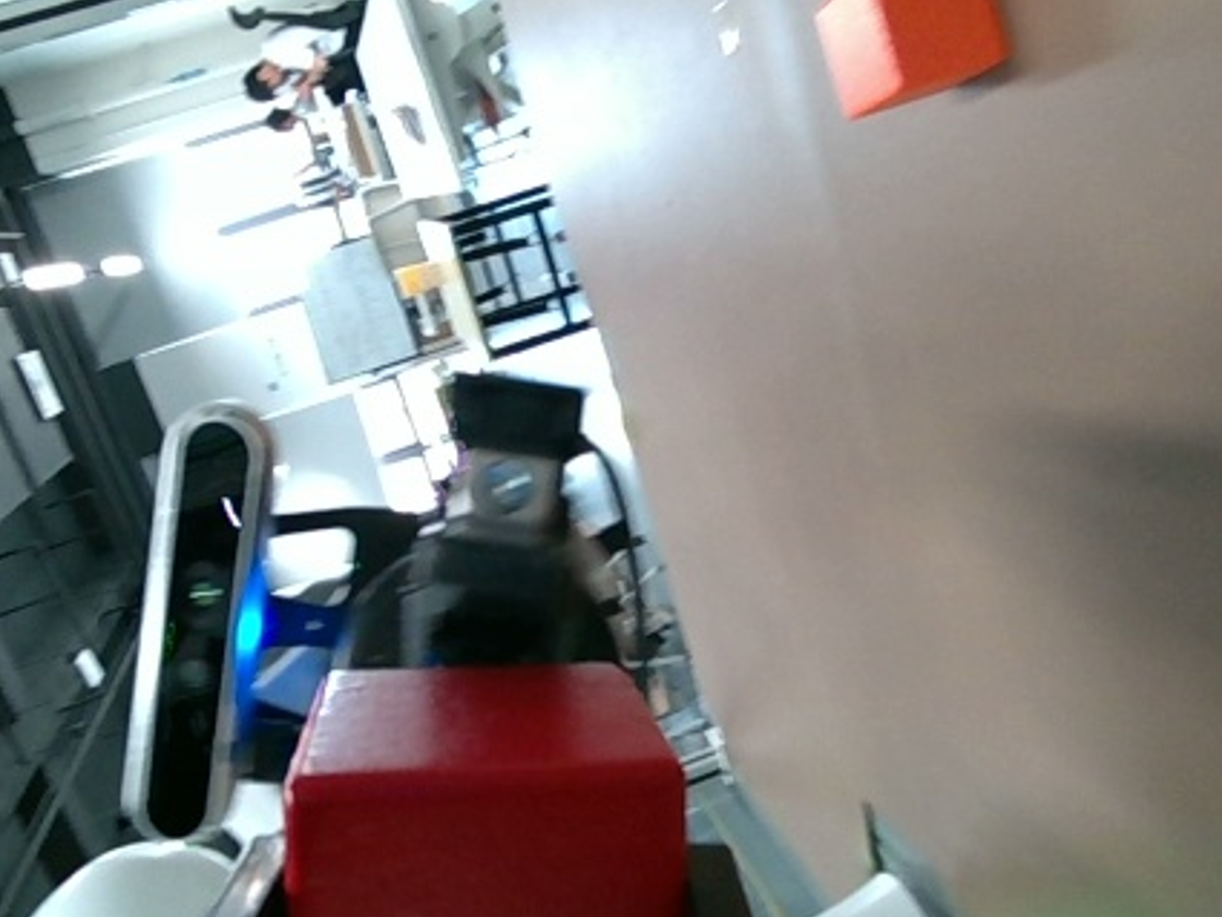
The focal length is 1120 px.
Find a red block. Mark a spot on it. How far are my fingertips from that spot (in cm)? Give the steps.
Where the fingertips would meet: at (500, 901), depth ≈ 16.4 cm
Red block: at (487, 823), depth ≈ 13.4 cm
Forward = object depth - fingertip depth = 13.4 - 16.4 = -3.0 cm
Right of the fingertips ≈ 0.0 cm
Down from the fingertips ≈ -2.0 cm
Straight-line distance = √(forward² + right² + down²) = √((-3.0)² + 0.0² + (-2.0)²) = 3.6 cm
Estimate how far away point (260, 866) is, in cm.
14.5
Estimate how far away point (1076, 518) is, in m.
0.49
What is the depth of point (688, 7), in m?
0.73
